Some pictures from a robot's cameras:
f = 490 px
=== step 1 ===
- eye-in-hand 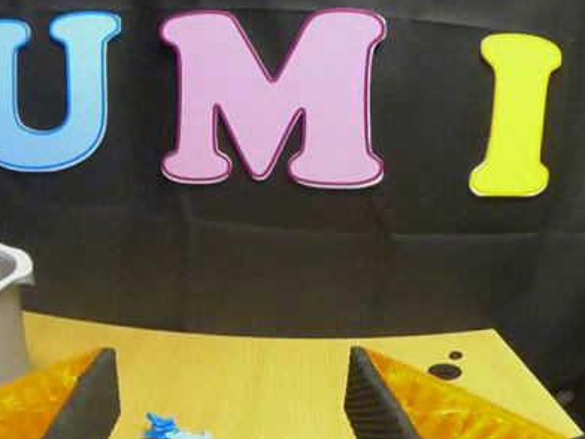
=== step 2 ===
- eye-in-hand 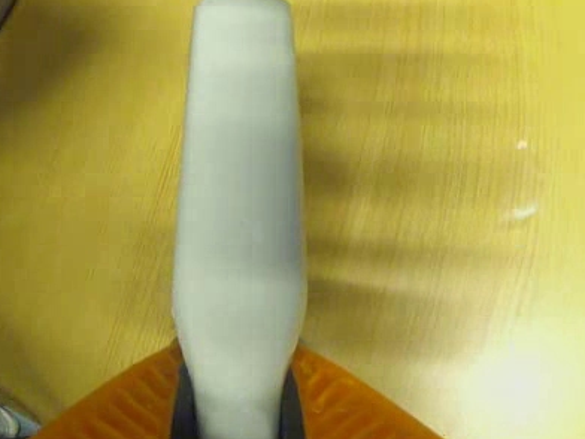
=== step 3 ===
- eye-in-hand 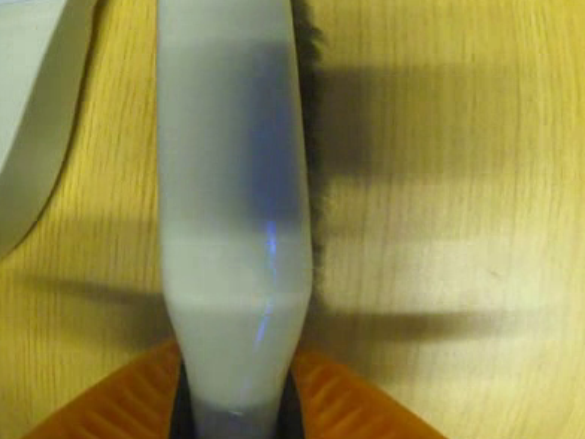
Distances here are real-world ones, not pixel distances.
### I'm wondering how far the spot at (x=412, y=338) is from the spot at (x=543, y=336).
51 millimeters

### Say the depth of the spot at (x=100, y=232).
174 millimeters

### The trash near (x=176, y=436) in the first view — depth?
523 millimeters

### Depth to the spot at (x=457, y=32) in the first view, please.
729 millimeters

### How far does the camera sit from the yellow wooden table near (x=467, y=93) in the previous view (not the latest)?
283 millimeters

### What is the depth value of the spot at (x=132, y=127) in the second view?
331 millimeters

